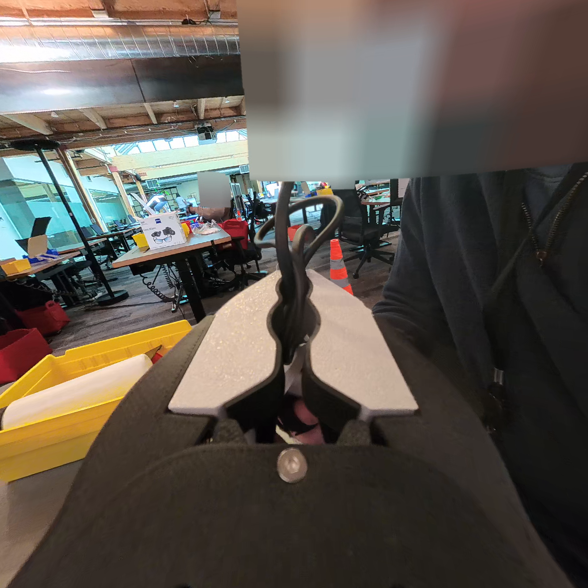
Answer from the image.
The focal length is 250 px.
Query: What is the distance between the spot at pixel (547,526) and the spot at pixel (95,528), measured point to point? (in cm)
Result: 37.5
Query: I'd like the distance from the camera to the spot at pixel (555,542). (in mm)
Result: 225
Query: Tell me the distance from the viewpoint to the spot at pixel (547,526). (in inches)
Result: 9.1
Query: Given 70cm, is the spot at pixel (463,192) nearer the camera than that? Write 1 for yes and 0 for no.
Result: 1
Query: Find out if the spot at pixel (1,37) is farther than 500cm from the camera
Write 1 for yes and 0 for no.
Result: 0
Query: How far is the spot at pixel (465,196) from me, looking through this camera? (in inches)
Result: 11.1
